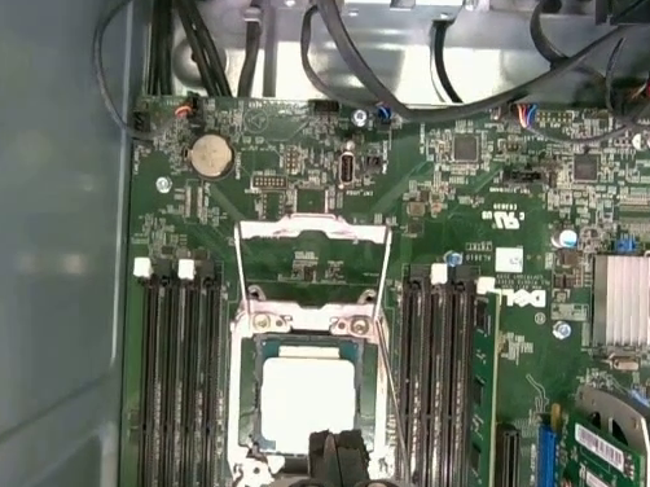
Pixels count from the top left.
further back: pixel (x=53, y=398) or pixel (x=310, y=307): pixel (x=310, y=307)
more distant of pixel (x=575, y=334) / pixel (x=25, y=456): pixel (x=575, y=334)
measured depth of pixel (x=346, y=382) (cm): 24
